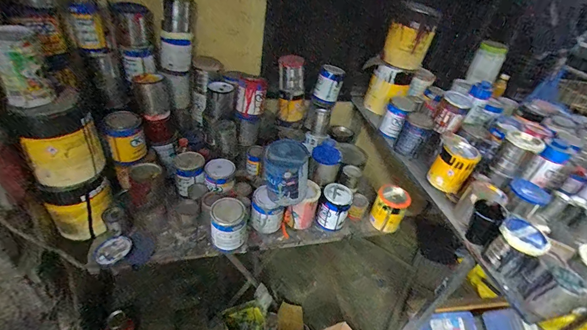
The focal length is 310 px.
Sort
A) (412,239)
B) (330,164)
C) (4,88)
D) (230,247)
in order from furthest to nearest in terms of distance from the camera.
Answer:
1. (412,239)
2. (330,164)
3. (230,247)
4. (4,88)

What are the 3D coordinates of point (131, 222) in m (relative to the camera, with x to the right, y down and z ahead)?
(-0.508, 0.181, 0.974)

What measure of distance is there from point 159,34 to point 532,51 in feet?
5.96

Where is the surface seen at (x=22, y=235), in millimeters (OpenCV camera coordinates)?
(-661, 171, 757)

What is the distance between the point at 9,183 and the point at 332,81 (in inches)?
43.49

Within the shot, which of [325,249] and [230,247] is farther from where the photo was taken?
[325,249]

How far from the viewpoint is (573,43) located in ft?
5.28

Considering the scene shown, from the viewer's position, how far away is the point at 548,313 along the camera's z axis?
2.223 feet

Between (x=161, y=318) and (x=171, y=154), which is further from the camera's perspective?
(x=161, y=318)

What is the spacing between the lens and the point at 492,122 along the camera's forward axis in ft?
4.50

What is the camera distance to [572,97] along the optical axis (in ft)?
5.61

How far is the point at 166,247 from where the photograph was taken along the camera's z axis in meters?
0.96

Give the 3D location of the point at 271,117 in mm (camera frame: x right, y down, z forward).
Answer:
(-103, -218, 1441)

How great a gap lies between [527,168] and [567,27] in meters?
1.09

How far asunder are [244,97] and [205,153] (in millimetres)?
273

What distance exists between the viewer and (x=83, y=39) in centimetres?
95.3

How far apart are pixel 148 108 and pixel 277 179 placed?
20.14 inches

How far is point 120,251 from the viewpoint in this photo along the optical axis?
0.91m

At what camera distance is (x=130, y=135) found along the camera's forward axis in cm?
96.3

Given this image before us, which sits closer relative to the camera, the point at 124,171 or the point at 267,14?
the point at 124,171

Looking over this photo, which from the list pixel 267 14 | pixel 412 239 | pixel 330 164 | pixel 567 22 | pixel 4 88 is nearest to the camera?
pixel 4 88

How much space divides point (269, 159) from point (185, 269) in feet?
2.60

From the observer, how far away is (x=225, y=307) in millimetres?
1391
